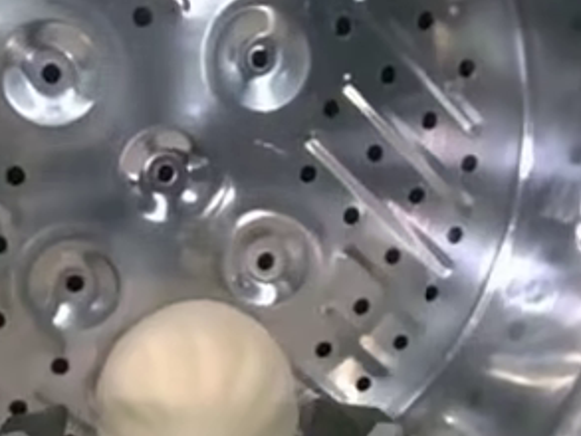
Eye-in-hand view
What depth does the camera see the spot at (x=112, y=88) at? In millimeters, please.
roughly 220 mm
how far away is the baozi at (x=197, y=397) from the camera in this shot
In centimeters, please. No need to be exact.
roughly 23 cm
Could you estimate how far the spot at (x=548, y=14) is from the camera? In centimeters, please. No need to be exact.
roughly 25 cm
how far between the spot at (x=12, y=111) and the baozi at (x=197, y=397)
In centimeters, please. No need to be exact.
roughly 12 cm
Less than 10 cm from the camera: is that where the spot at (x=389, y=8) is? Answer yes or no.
no
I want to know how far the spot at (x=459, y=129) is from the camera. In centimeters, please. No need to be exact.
roughly 27 cm
